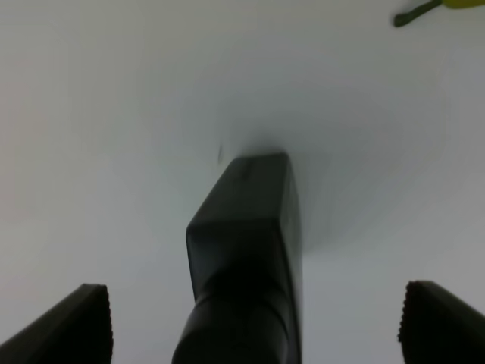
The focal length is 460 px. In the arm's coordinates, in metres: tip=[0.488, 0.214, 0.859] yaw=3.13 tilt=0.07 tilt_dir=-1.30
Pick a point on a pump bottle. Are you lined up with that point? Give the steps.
Pump bottle: at (246, 243)
Spot straight below the gripper: (259, 254)
Gap right in the image: about -0.004 m
Gap up in the image: about 0.003 m
Image right, in the arm's axes = (cos(yaw), sin(yaw)) = (cos(3.13), sin(3.13)) = (-1.000, 0.012)
Image up, in the arm's axes = (-sin(yaw), cos(yaw)) = (-0.012, -1.000)
Move = gap right * image right + gap up * image up = -0.004 * (-1.000, 0.012) + 0.003 * (-0.012, -1.000) = (0.004, -0.003) m
Target = tip + move = (0.488, 0.214) + (0.004, -0.003) = (0.492, 0.211) m
Distance to move = sqrt(0.004^2 + (-0.003)^2) = 0.005 m
Lined up (within 0.02 m)? 0.005 < 0.02, so yes
